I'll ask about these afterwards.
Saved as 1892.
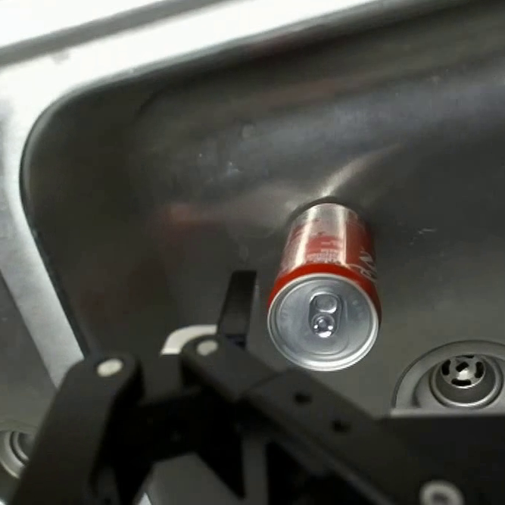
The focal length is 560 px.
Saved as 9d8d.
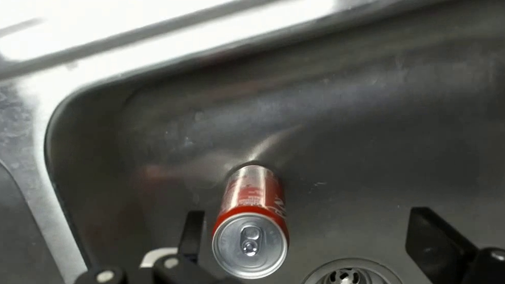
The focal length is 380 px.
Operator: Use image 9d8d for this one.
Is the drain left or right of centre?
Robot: right
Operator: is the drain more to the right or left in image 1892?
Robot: right
